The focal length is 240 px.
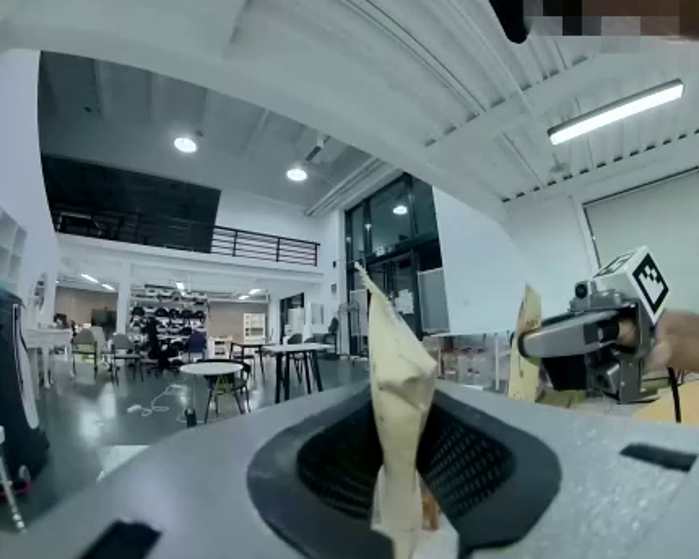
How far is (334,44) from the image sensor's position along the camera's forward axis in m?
1.179

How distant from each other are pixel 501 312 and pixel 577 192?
215.4cm

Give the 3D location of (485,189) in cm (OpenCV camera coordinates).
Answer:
(183.3, -123.4, 288.9)

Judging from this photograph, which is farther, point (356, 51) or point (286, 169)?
point (286, 169)

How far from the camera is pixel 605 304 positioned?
174 millimetres

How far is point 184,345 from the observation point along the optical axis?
5.603 meters

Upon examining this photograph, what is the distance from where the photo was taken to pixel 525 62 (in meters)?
1.088

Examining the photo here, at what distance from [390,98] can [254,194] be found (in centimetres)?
680.0

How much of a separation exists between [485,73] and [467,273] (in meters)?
3.182

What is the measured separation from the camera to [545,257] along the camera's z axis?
2.846 meters

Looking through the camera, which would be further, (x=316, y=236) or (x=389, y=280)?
(x=316, y=236)

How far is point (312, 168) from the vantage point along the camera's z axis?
6855 mm

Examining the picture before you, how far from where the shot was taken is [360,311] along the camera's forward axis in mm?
6870

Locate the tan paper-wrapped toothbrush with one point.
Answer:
[400, 407]

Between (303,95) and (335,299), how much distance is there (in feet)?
21.373

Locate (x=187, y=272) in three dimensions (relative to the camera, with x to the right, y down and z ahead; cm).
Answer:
(-459.0, -14.7, 653.2)

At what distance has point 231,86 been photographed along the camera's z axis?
48.42 inches

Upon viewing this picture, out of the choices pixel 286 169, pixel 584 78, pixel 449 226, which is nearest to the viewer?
pixel 584 78
